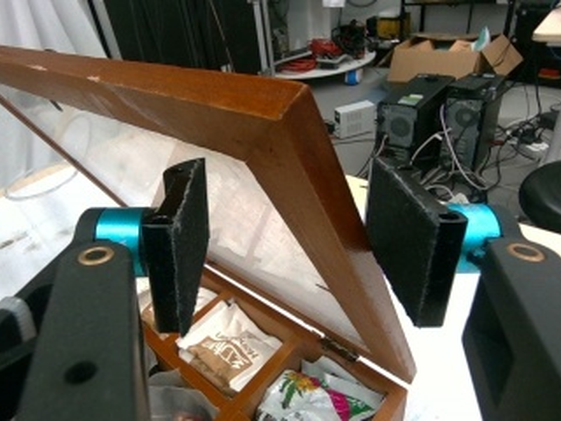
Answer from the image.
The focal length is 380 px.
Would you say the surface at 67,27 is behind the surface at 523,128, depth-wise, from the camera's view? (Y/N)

N.

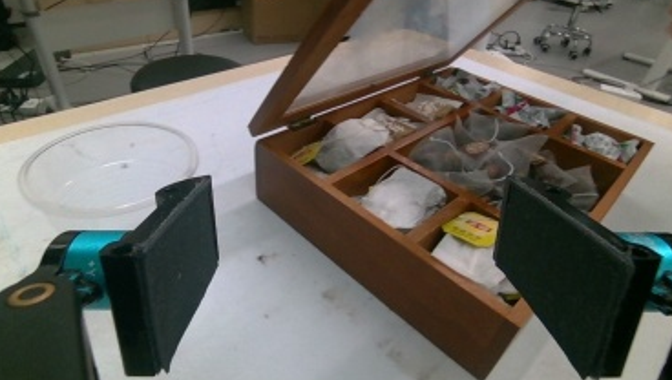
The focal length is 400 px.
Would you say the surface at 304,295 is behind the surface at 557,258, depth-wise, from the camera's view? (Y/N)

Y.

